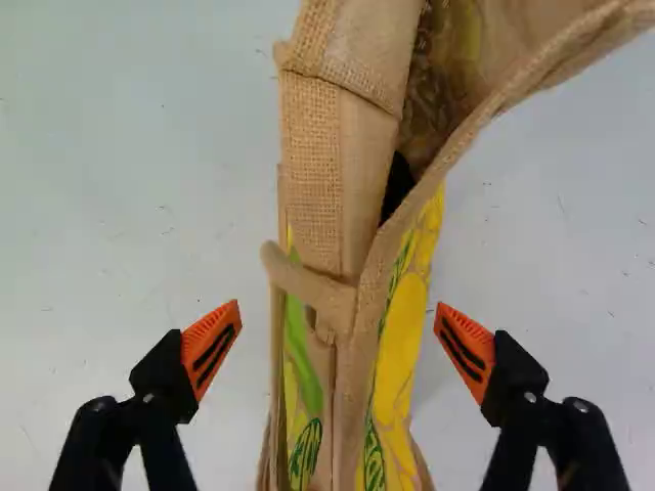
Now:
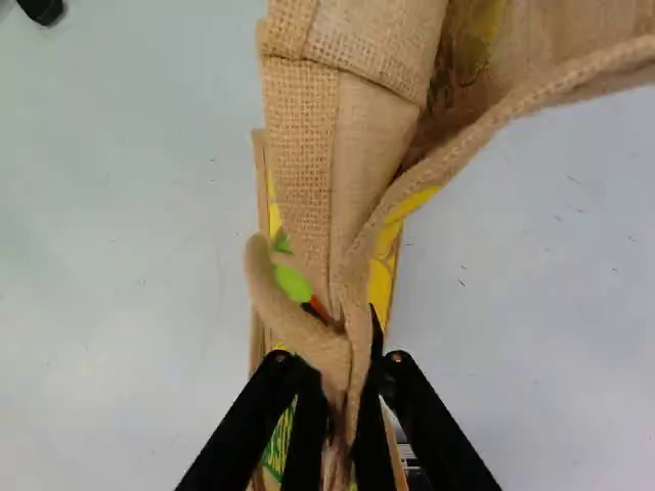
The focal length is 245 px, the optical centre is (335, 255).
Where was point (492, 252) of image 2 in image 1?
[540, 317]
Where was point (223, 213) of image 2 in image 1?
[178, 274]
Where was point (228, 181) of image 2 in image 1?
[184, 233]
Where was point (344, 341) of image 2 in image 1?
moved
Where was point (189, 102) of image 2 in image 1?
[129, 132]
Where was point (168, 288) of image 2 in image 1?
[112, 370]
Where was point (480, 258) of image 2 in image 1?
[524, 326]
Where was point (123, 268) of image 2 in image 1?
[57, 344]
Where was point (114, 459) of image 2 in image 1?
out of view
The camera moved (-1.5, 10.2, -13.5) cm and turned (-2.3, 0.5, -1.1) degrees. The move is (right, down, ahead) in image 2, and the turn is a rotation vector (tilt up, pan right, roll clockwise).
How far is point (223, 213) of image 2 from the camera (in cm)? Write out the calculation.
Match in image 1: (178, 274)
Lens distortion: small
Without the rotation = (178, 274) rotated by (2.3, -0.5, 1.1) degrees = (175, 261)
Shift in x = 175 - 223 = -48 px
Pixels from centre = 175 - 335 = -160 px
Depth = (focal length * move right - pixels from centre * move ahead) / shift = (245 * (-1.5) - (-160) * (-13.5)) / (-48) = (-367.5 - 2160) / (-48) = -2527.5 / (-48) = 52.7 cm
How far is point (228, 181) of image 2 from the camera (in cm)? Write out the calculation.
Match in image 1: (184, 233)
Lens distortion: small
Without the rotation = (184, 233) rotated by (2.3, -0.5, 1.1) degrees = (181, 220)
Shift in x = 181 - 228 = -47 px
Pixels from centre = 181 - 335 = -154 px
Depth = (focal length * move right - pixels from centre * move ahead) / shift = (245 * (-1.5) - (-154) * (-13.5)) / (-47) = (-367.5 - 2079) / (-47) = -2446.5 / (-47) = 52.1 cm
